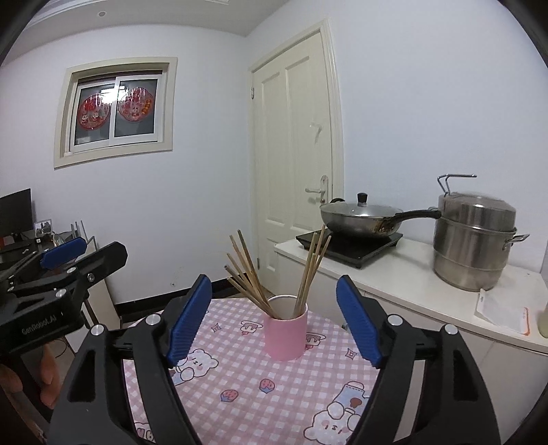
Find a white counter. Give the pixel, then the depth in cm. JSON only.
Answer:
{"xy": [394, 274], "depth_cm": 52.1}

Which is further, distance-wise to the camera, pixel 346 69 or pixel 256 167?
pixel 256 167

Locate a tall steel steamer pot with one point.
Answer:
(474,239)

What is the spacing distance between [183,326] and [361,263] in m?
0.58

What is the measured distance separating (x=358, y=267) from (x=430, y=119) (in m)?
0.68

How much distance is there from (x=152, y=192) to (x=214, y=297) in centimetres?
102.8

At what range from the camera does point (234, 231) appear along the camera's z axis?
1.86m

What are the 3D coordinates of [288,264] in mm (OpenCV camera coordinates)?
(55, 145, 738)

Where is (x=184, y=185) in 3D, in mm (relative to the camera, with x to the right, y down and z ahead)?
(-692, -302, 1547)

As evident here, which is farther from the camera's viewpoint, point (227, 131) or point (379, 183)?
point (227, 131)

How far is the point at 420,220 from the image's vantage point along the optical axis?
75.7 cm

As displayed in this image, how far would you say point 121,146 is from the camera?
1.21 metres

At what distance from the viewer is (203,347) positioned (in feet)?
1.21

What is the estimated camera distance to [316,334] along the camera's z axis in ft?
1.35

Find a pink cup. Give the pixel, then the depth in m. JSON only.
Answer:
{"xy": [286, 337], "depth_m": 0.326}

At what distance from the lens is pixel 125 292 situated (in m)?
1.37

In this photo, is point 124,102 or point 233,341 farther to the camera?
point 124,102

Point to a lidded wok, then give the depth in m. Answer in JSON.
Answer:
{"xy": [360, 217], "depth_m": 0.602}

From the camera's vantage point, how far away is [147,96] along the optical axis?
1.29 m

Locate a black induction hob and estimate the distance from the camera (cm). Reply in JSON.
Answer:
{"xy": [349, 244], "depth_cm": 66.1}

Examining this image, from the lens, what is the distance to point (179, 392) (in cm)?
24.7

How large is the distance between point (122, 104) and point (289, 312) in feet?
6.14
